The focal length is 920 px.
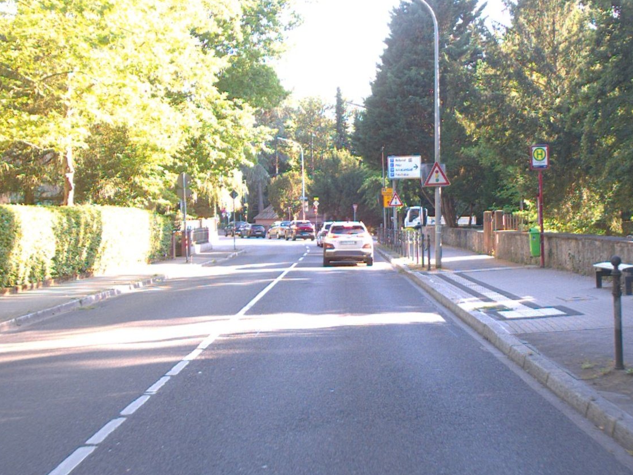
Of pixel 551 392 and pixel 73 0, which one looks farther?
pixel 73 0

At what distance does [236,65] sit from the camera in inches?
2086

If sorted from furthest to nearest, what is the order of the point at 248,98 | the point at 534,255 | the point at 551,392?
the point at 248,98 > the point at 534,255 > the point at 551,392

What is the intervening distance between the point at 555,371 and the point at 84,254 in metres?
20.0

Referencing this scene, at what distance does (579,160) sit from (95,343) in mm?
16923

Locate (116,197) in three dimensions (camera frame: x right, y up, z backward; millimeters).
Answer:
(-8272, 1585, -38554)

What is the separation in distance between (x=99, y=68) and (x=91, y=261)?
5.55m

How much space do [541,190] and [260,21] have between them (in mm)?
25643

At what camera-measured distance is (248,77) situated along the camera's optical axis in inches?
2024

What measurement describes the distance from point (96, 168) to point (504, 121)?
16.8 m

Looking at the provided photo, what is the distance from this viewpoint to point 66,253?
25162 mm

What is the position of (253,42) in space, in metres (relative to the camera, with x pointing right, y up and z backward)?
(-3.37, 9.99, -49.51)

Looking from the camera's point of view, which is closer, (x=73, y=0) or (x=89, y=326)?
(x=89, y=326)

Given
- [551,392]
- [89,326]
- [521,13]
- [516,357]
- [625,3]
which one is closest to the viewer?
[551,392]

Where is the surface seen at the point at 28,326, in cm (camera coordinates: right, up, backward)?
(-502, -147, -1639)

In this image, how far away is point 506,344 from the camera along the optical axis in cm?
1152

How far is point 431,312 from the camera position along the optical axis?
16495 millimetres

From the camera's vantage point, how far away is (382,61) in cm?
6127

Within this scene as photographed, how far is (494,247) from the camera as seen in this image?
35.6 metres

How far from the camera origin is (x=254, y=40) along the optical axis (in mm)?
55442

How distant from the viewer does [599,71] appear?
994 inches

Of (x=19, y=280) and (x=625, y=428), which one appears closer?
(x=625, y=428)

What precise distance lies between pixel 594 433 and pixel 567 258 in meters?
16.0
